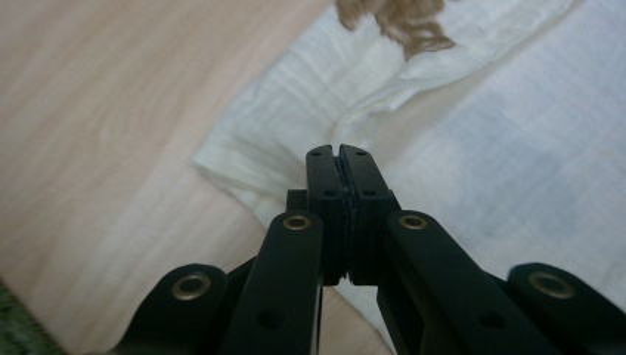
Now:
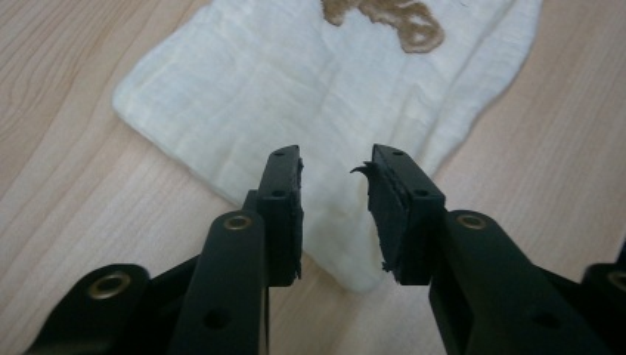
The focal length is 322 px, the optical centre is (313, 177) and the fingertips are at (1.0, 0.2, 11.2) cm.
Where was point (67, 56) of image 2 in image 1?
[177, 88]
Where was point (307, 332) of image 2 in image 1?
out of view
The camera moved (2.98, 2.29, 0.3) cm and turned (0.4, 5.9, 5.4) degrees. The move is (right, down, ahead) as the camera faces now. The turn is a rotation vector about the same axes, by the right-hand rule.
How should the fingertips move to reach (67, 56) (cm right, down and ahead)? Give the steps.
In image 1: (177, 88)
Lens distortion: small
With the camera's turn undone = (177, 88) rotated by (-0.4, -5.9, -5.4) degrees = (128, 101)
Parallax in x = 128 − 67 = 61 px
Pixels from centre = 128 − 313 = -185 px
Depth = (focal length × move right − pixels from centre × move ahead) / parallax = (322 × 2.98 − (-185) × 0.3) / 61 = (959.56 − (-55.5)) / 61 = 1015.06 / 61 = 16.6 cm
Right of the camera = (x − centre x) × depth / focal length = (67 − 313) × 16.6 / 322 = -12.7 cm
Down from the camera = (y − centre y) × depth / focal length = (56 − 177) × 16.6 / 322 = -6.2 cm
Offset = (right, down, depth) − fingertips = (-12.7, -6.2, 16.6) − (1.0, 0.2, 11.2) = (-13.7, -6.4, 5.4) cm
Would the fingertips close on that exact spot? no
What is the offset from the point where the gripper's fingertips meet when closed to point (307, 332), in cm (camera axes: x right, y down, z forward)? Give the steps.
In image 1: out of view, so can't triangulate
Estimated depth ≈ 13.1 cm
Right of the camera = (x − centre x) × depth / focal length = (307 − 313) × 13.1 / 322 = -0.2 cm
Down from the camera = (y − centre y) × depth / focal length = (332 − 177) × 13.1 / 322 = 6.3 cm
Offset = (right, down, depth) − fingertips = (-0.2, 6.3, 13.1) − (1.0, 0.2, 11.2) = (-1.2, 6.1, 1.9) cm
Would the fingertips close on that exact spot? no
